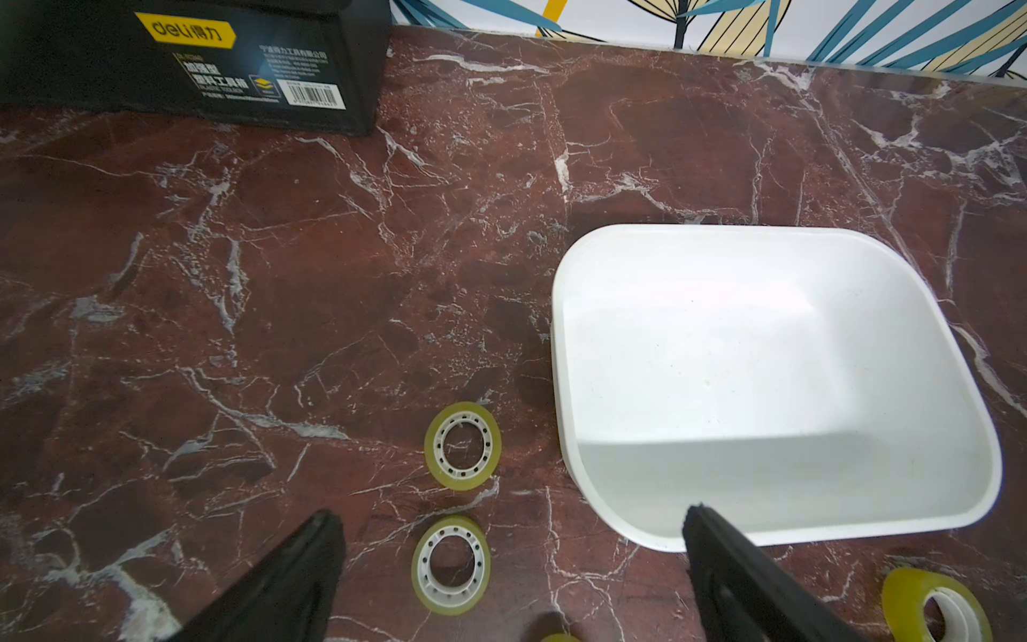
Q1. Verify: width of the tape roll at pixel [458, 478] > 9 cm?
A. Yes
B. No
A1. B

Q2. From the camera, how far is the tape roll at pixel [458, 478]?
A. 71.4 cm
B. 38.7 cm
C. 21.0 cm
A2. C

